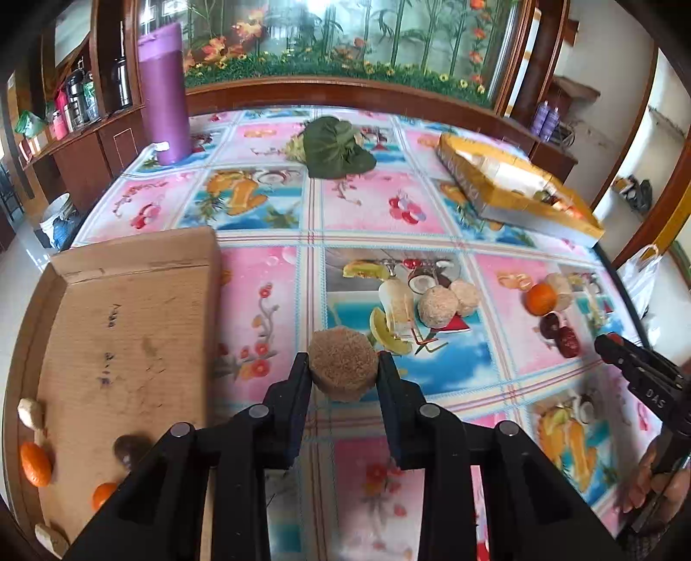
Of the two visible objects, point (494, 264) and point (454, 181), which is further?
point (454, 181)

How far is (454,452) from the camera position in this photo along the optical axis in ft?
0.19

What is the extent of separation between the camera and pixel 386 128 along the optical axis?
396 mm

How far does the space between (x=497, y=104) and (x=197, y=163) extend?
4.698 feet

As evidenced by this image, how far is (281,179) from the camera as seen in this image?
11.08 inches

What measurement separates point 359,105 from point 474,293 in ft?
3.71

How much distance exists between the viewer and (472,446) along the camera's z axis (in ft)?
0.21

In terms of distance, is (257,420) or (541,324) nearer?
(257,420)

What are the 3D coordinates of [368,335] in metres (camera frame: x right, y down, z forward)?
(0.016, 0.030, 0.178)

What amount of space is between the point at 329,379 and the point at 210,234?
0.14 m

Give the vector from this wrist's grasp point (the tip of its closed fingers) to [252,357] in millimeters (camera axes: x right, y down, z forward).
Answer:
(-58, 8, 29)

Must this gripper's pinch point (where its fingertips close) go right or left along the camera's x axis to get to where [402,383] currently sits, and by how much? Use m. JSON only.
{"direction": "right", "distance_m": 0.022}

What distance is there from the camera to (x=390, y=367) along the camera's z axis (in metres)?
0.10

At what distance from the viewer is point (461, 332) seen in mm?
188

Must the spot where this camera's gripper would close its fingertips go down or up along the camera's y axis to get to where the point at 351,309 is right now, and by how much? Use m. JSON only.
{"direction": "up", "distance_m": 0.022}

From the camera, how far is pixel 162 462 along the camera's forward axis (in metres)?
0.05

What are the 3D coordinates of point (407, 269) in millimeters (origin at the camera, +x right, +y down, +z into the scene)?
(52, -17, 216)

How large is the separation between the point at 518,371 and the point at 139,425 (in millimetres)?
273

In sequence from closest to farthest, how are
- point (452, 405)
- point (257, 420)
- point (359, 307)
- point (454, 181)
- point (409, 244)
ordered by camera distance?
point (257, 420) → point (452, 405) → point (359, 307) → point (409, 244) → point (454, 181)

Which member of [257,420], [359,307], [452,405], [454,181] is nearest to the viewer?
[257,420]

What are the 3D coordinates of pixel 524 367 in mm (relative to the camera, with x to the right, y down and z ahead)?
(147, 63, 173)

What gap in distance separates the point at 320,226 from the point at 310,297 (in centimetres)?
7.9

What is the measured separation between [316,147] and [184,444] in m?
0.30

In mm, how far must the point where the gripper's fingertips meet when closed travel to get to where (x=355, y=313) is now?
60

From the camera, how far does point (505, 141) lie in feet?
3.48

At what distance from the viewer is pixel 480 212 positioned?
0.909 ft

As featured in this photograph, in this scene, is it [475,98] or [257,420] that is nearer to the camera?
[257,420]
